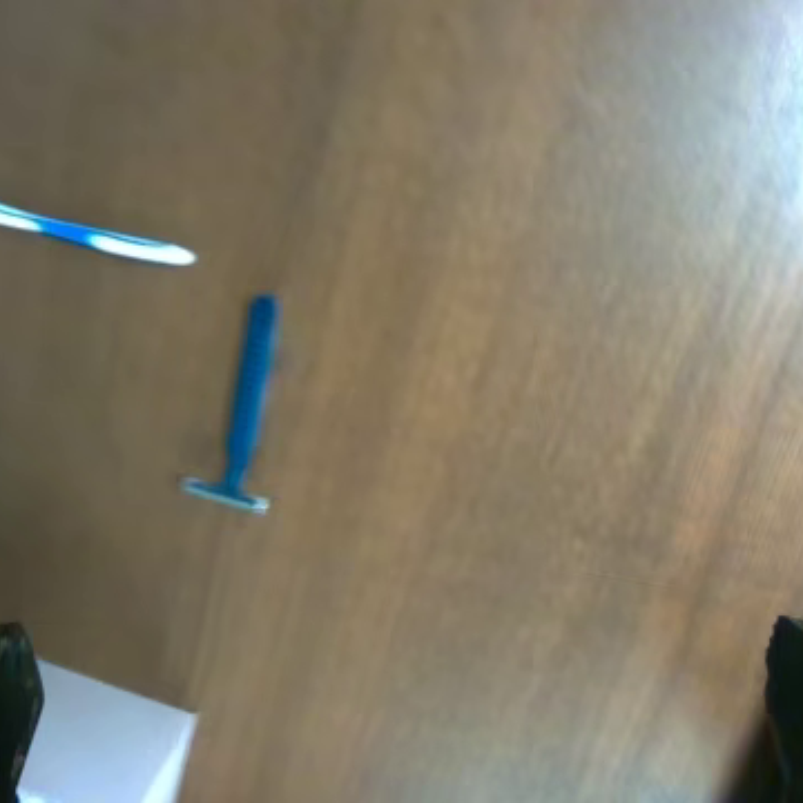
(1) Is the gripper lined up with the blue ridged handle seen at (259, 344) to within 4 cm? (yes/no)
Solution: no
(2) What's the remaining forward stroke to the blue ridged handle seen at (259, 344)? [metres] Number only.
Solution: 0.280
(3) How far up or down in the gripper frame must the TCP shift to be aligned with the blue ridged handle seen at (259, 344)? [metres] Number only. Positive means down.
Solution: 0.059
